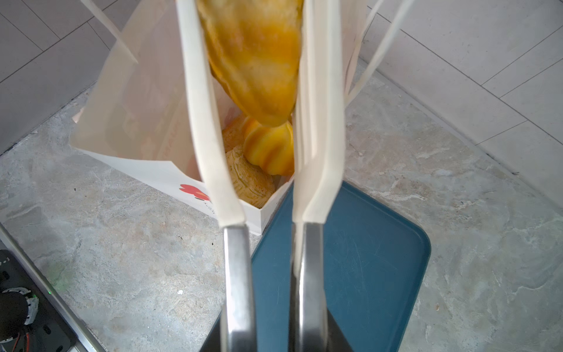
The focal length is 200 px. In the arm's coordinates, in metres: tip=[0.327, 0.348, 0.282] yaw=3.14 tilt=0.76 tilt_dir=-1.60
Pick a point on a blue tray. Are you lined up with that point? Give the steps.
Blue tray: at (350, 259)
Spot straight below the gripper: (265, 268)
Offset right in the image ≈ 0.151 m
Offset up in the image ≈ 0.013 m
Image right, in the arm's axes = (cos(yaw), sin(yaw)) = (cos(3.14), sin(3.14)) = (-1.000, 0.002)
Image up, in the arm's axes = (-sin(yaw), cos(yaw)) = (-0.002, -1.000)
Move = offset right × image right + offset up × image up = 0.151 × (-1.000, 0.002) + 0.013 × (-0.002, -1.000) = (-0.151, -0.013) m
Target = tip + move = (0.327, 0.348) + (-0.151, -0.013) = (0.176, 0.335) m
Length of the move = √((-0.151)² + (-0.013)²) = 0.152 m
Lined up (within 0.02 m)? 0.152 ≥ 0.02, so no
